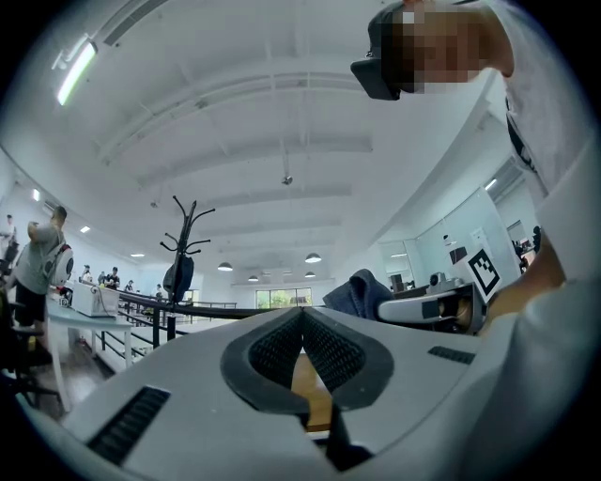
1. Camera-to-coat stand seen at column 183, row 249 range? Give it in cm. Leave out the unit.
78
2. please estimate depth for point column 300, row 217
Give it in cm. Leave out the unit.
498
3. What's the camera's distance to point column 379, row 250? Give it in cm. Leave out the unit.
416
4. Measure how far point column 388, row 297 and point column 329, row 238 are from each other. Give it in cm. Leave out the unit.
613
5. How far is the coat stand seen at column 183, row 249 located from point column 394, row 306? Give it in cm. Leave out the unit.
110
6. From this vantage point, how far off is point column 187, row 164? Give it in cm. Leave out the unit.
257
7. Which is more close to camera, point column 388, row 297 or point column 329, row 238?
point column 388, row 297
